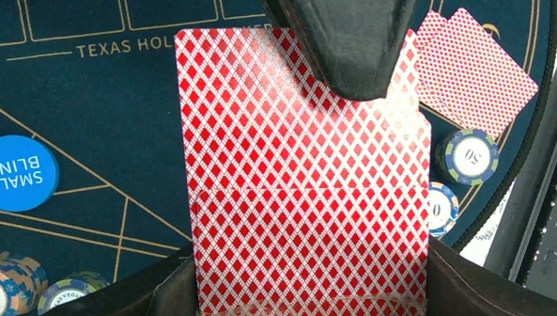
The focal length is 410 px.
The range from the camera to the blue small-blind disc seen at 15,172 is 284 millimeters.
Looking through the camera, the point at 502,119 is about 292 millimeters away.
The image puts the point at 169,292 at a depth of 87 millimeters.
